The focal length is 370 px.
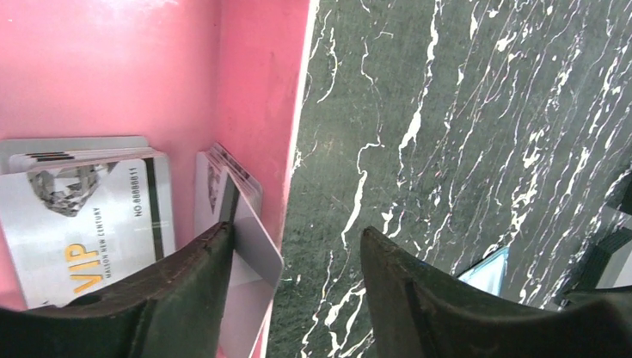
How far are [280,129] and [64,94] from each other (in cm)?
8.6

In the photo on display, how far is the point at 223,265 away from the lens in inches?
5.11

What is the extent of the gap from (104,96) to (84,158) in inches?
1.05

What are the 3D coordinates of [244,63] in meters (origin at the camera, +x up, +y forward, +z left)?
(0.047, 0.151, 0.029)

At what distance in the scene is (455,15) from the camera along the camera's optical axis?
0.806ft

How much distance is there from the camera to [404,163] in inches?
10.96

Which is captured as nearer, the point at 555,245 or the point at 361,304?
the point at 361,304

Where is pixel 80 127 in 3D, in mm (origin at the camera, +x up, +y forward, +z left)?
(21, 147, 96)

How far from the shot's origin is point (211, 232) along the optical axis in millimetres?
129

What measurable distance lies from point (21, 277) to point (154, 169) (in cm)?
6.8

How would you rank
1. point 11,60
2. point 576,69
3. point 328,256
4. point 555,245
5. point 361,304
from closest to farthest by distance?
point 11,60
point 328,256
point 361,304
point 576,69
point 555,245

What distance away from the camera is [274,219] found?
0.142 m

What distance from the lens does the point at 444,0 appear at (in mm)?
236

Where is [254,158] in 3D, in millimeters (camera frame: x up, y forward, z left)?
(8, 151, 25)

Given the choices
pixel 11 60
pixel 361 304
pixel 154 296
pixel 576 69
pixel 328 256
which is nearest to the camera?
pixel 154 296

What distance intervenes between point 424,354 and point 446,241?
30.6 cm

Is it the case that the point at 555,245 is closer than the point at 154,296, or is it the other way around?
the point at 154,296

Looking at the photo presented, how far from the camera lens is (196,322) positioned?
0.315 feet

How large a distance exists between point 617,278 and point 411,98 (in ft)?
2.705

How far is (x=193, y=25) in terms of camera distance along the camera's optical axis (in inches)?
6.15

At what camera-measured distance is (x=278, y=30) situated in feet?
0.428

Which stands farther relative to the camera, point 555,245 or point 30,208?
point 555,245

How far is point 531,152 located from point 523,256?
17.2 cm
